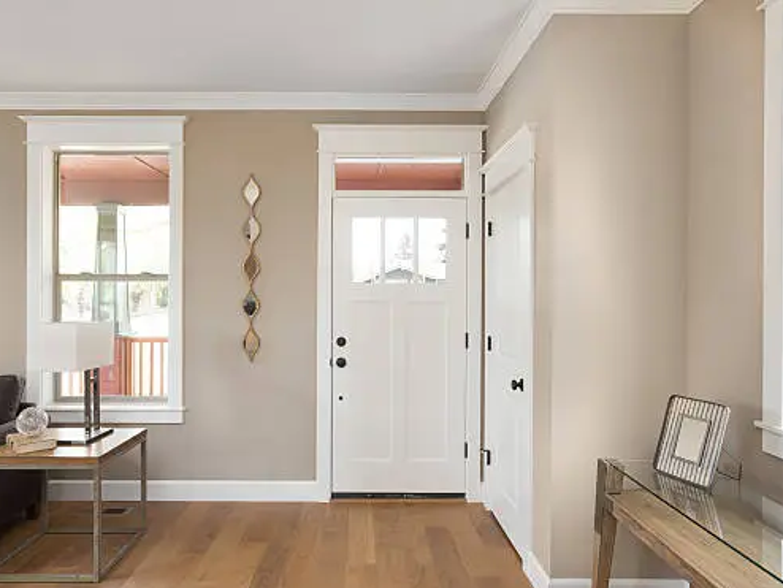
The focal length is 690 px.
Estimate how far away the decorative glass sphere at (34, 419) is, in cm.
347.2
